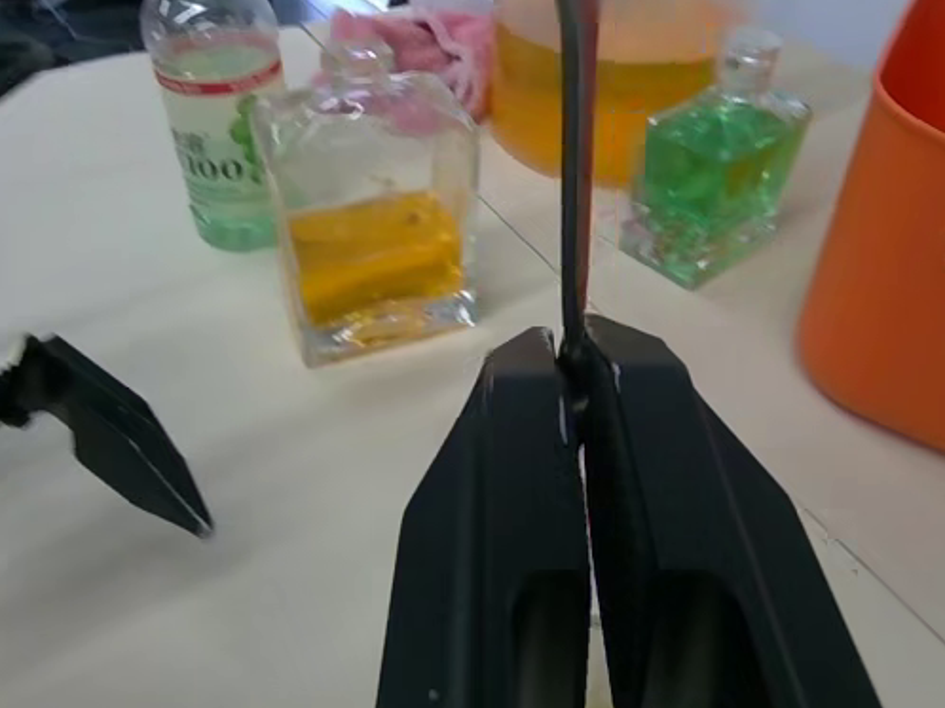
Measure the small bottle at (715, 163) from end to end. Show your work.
Real span: about 14.1 cm
Endpoints: (676, 281), (760, 31)
Apparent span = sqrt((760 - 676)^2 + (281 - 31)^2) = 264 px
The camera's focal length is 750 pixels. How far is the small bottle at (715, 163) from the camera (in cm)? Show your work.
Distance = focal length * real span / apparent span = 750 * 14.1 / 264 = 40.1 cm
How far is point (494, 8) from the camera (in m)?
0.505
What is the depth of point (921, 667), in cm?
26.6
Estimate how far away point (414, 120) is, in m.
0.317
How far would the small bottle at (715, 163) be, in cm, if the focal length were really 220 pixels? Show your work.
Distance = focal length * real span / apparent span = 220 * 14.1 / 264 = 11.8 cm
